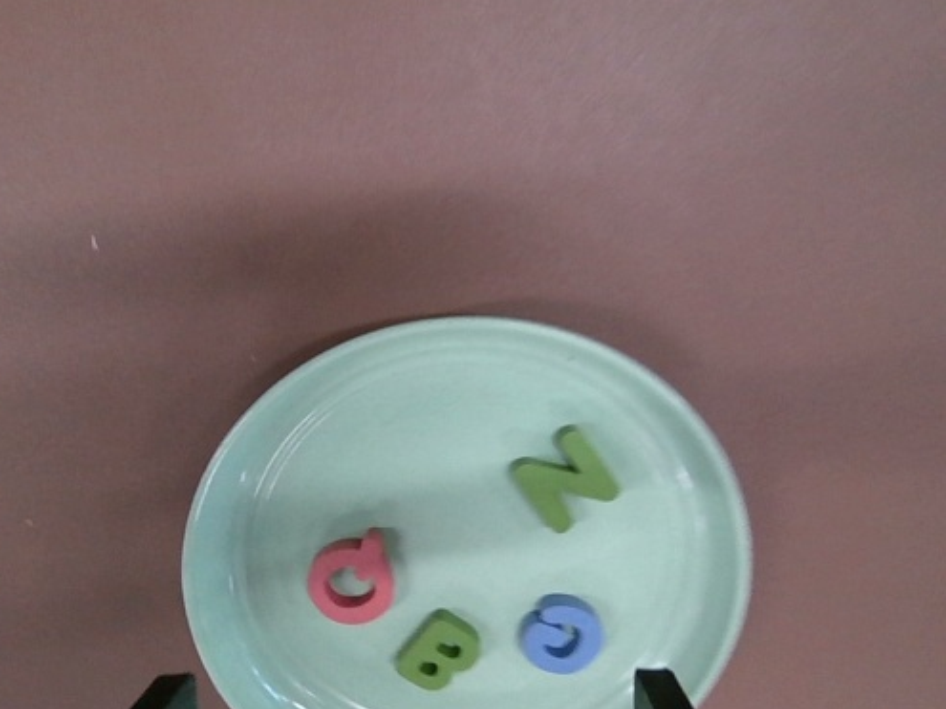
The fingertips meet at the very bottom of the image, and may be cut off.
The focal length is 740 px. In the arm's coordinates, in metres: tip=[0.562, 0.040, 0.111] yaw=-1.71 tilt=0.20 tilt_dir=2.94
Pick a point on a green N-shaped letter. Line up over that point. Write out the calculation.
Green N-shaped letter: pixel (585, 476)
Spot straight below the gripper: (434, 483)
Error right in the image ≈ 0.054 m
Error up in the image ≈ 0.004 m
Image right, in the arm's axes = (cos(yaw), sin(yaw)) = (cos(-1.71), sin(-1.71)) = (-0.139, -0.990)
Image up, in the arm's axes = (-sin(yaw), cos(yaw)) = (0.990, -0.139)
Move = error right × image right + error up × image up = 0.054 × (-0.139, -0.990) + 0.004 × (0.990, -0.139) = (-0.004, -0.054) m
New position = tip + move = (0.562, 0.040) + (-0.004, -0.054) = (0.558, -0.014) m
Length of the move = √((-0.004)² + (-0.054)²) = 0.054 m
Lined up before the move (within 0.02 m)? 0.054 ≥ 0.02, so no
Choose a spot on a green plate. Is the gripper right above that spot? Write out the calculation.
Green plate: pixel (394, 434)
Spot straight below the gripper: (434, 483)
Error right in the image ≈ -0.013 m
Error up in the image ≈ 0.019 m
Image right, in the arm's axes = (cos(yaw), sin(yaw)) = (cos(-1.71), sin(-1.71)) = (-0.139, -0.990)
Image up, in the arm's axes = (-sin(yaw), cos(yaw)) = (0.990, -0.139)
Move = error right × image right + error up × image up = -0.013 × (-0.139, -0.990) + 0.019 × (0.990, -0.139) = (0.021, 0.010) m
New position = tip + move = (0.562, 0.040) + (0.021, 0.010) = (0.583, 0.050) m
Length of the move = √(0.021² + 0.010²) = 0.023 m
Lined up (within 0.02 m)? 0.023 ≥ 0.02, so no
